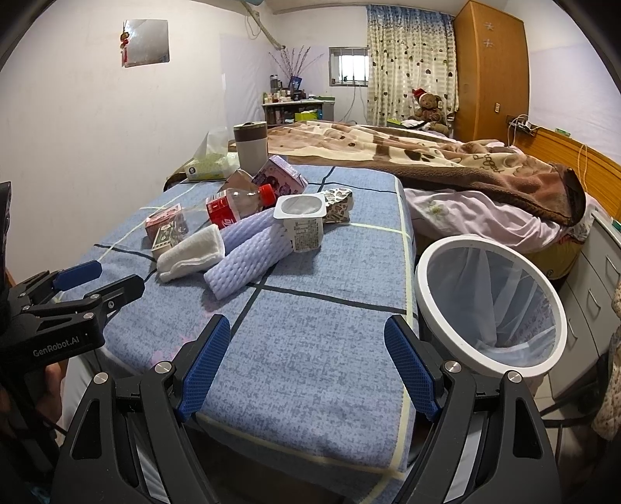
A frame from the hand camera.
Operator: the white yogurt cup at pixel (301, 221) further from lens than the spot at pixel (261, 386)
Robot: yep
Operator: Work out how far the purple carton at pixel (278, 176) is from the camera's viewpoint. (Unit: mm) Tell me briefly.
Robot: 341 mm or so.
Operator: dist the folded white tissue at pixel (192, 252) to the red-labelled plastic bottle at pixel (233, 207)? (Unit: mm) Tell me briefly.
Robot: Roughly 81 mm in a straight line.
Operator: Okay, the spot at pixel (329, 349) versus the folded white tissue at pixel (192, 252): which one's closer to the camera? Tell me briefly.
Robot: Should be the spot at pixel (329, 349).
